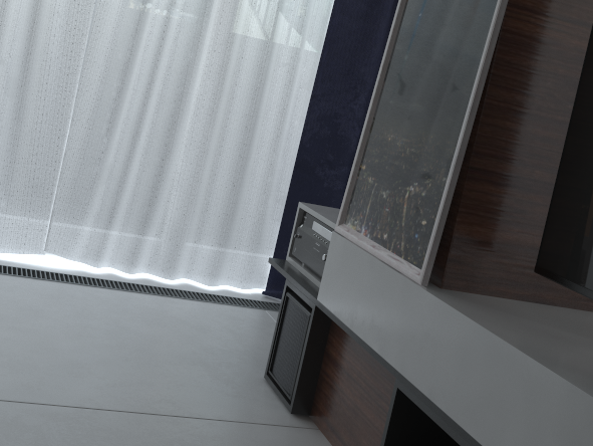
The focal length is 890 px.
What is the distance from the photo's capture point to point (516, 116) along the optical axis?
1.89m

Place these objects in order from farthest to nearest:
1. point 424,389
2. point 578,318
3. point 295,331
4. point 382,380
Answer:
point 295,331 → point 382,380 → point 578,318 → point 424,389

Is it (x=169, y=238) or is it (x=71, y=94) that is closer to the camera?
(x=71, y=94)

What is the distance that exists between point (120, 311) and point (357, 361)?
1034 mm

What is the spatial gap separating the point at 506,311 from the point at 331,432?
0.68m

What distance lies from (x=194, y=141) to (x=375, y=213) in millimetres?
1394

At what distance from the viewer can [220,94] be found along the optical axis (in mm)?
3376

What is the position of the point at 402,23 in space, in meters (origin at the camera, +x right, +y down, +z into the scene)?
(0.27, -0.51, 2.24)

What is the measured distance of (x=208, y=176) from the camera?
347 centimetres

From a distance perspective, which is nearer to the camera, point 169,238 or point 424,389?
point 424,389

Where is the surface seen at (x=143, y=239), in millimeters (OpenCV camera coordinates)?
(-581, 61, 3397)

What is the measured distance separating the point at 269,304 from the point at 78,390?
132cm

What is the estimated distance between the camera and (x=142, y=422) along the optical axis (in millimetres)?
2165

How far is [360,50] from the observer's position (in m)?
3.50

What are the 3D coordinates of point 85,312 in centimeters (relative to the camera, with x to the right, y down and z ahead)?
(-67, 28, 287)

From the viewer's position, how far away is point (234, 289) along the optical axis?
3607 millimetres

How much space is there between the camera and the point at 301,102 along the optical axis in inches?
139

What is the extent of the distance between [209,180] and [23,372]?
1357mm

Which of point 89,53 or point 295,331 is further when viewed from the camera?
point 89,53

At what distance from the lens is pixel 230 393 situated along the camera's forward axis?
2.48m

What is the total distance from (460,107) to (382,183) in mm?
339

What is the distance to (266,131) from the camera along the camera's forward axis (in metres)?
3.51

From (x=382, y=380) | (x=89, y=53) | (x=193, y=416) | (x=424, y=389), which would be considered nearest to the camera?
(x=424, y=389)
